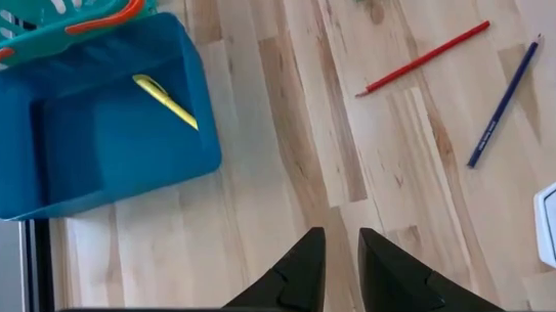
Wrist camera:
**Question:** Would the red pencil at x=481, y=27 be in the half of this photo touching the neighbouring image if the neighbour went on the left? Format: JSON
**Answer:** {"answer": "no"}

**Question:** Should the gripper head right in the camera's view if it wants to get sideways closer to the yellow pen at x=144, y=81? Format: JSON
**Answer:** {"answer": "no"}

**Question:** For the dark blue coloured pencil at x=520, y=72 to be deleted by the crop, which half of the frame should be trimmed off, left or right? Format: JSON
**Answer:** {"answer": "right"}

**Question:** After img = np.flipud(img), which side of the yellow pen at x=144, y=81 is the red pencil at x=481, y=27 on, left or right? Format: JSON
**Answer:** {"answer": "right"}

